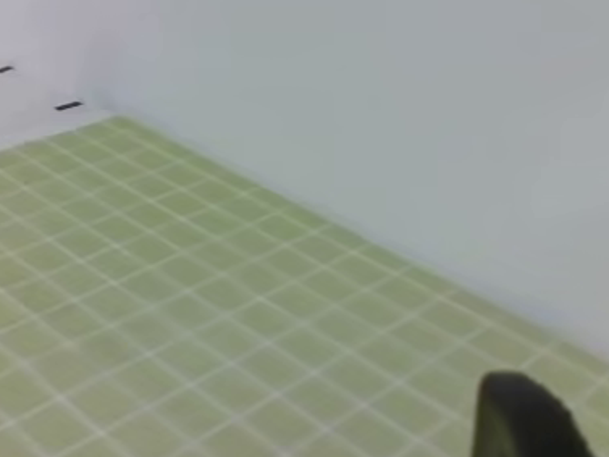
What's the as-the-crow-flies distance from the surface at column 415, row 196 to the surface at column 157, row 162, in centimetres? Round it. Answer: Around 30 centimetres
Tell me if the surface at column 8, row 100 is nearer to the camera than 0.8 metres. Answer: No
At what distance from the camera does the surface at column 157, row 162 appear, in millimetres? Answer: Around 1007 millimetres
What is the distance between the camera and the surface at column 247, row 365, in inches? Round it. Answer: Around 28 inches
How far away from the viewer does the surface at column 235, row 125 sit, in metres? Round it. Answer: Around 0.98 metres
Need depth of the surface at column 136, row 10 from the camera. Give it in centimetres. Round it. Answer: Around 103 centimetres
